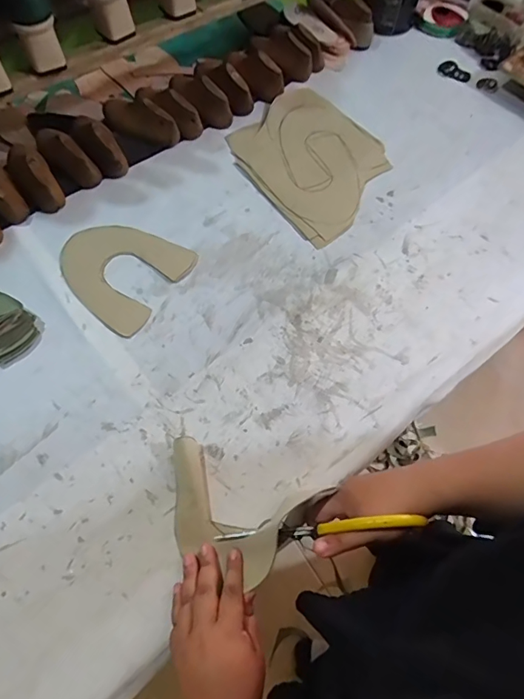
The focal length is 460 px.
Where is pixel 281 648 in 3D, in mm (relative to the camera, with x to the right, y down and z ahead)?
(46, 718, 1095)

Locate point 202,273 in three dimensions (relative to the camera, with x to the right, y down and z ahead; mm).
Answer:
(-84, -106, 637)

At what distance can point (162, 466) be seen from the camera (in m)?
0.522

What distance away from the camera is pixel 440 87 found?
2.727 feet

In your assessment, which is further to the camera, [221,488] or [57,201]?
[57,201]

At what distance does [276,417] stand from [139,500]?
7.14 inches

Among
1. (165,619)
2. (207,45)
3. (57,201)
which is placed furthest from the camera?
(207,45)

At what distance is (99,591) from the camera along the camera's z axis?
46.6 centimetres

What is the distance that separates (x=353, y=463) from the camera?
53.0 cm

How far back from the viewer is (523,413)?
4.508ft

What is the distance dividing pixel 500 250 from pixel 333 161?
11.23 inches

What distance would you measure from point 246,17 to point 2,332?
3.079 ft

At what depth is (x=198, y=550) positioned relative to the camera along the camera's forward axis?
48.0cm

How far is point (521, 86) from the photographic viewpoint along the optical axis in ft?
2.581

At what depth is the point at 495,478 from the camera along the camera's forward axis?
41.1cm

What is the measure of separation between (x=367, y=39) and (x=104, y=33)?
0.472 m

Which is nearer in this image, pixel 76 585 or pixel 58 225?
pixel 76 585

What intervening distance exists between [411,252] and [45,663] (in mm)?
656

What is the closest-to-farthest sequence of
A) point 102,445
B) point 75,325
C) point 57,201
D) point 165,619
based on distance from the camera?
point 165,619, point 102,445, point 75,325, point 57,201

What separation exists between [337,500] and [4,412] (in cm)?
40.0

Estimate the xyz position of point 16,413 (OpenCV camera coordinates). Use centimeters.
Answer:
(-29.2, 7.6, 54.3)

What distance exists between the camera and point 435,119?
0.789 metres

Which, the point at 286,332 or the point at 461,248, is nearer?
the point at 286,332
